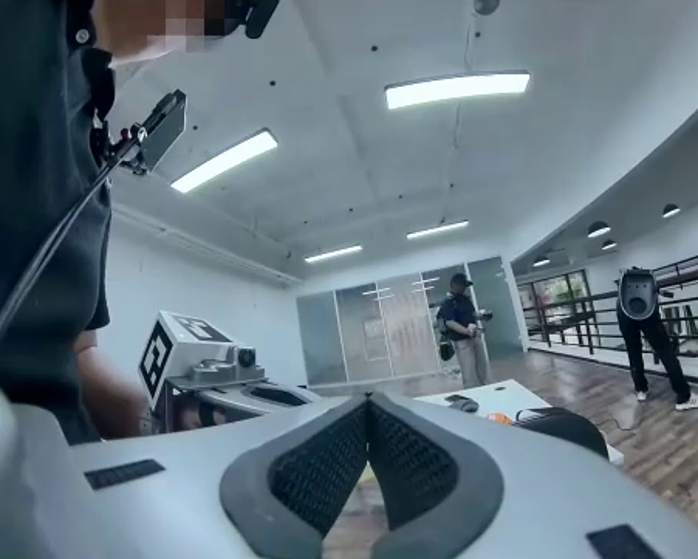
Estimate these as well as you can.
Which has the larger distance to the camera, point (328, 239) or point (301, 209)?
=> Point (328, 239)
Looking at this photo, what's the depth of point (384, 256), in cm? Roughly is fine.
=> 539cm
quick q: point (256, 177) under 100cm from the cam? (yes/no)
=> No
